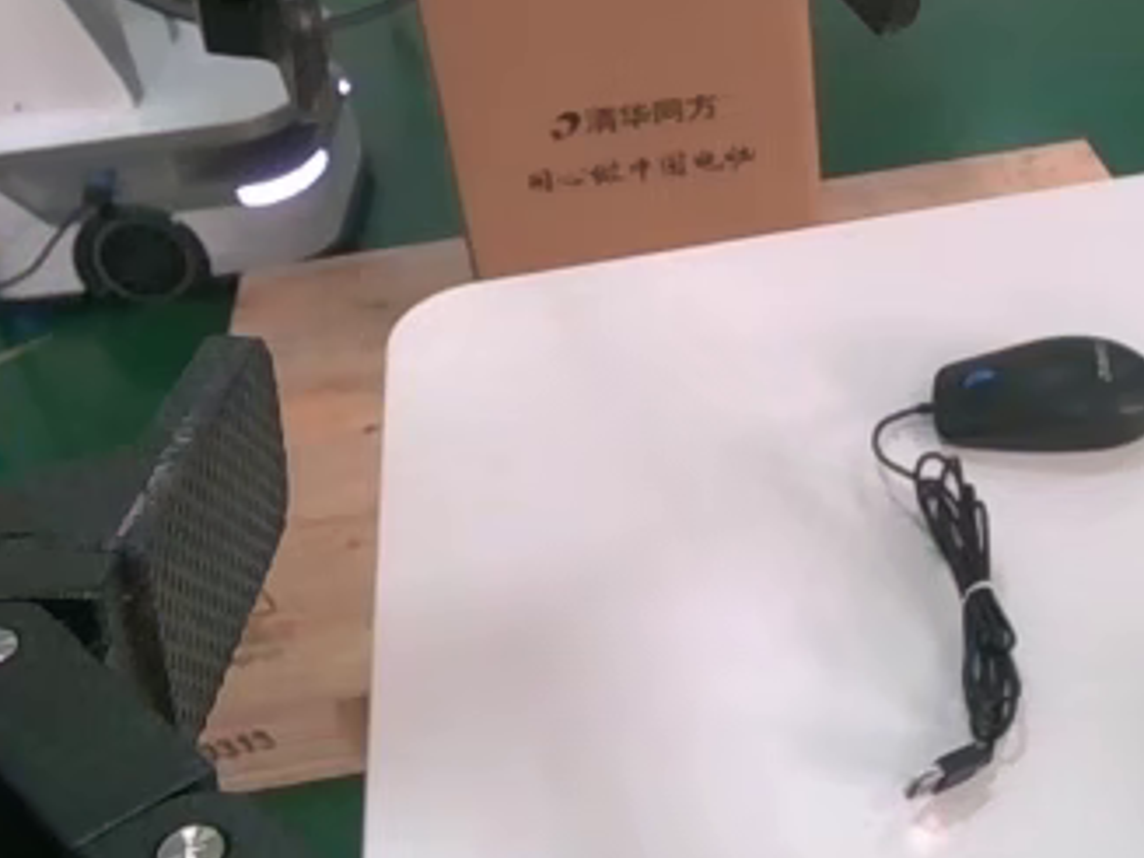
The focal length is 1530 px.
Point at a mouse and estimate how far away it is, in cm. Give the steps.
Location: (1051, 390)
Edges: (1047, 337), (1047, 453)
Span in pixels = 453 - 337 = 116 px
Physical span: about 5.5 cm
Distance from the camera = focal length * physical span / span in pixels = 1530 * 5.5 / 116 = 72.5 cm
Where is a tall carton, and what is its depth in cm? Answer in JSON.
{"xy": [624, 89], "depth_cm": 155.2}
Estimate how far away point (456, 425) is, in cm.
72.6
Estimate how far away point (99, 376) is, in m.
2.314
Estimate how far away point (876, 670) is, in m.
0.587
